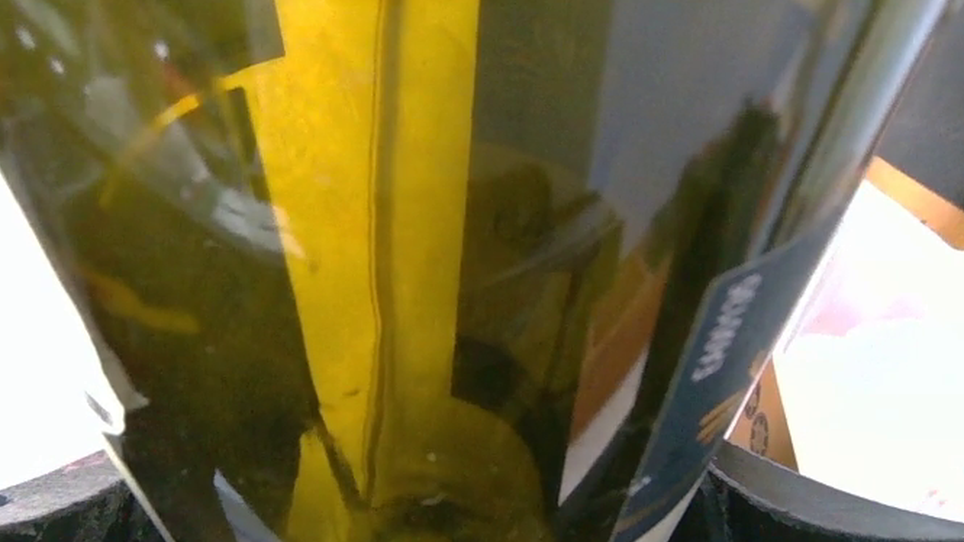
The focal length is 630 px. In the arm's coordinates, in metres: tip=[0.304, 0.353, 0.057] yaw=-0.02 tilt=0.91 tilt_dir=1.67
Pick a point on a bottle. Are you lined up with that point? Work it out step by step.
Bottle: pixel (431, 184)
Going straight down, the gripper lands at: (430, 383)
Offset right in the picture ~ 0.016 m
Offset up in the picture ~ 0.025 m
Picture right, in the arm's axes = (cos(yaw), sin(yaw)) = (cos(-0.02), sin(-0.02)) = (1.000, -0.020)
Picture up, in the arm's axes = (-sin(yaw), cos(yaw)) = (0.020, 1.000)
Move = offset right * picture right + offset up * picture up = 0.016 * (1.000, -0.020) + 0.025 * (0.020, 1.000) = (0.017, 0.025) m
Target = tip + move = (0.304, 0.353) + (0.017, 0.025) = (0.321, 0.378) m
Length of the move = sqrt(0.017**2 + 0.025**2) = 0.030 m
Lined up (within 0.02 m)? 0.030 >= 0.02, so no
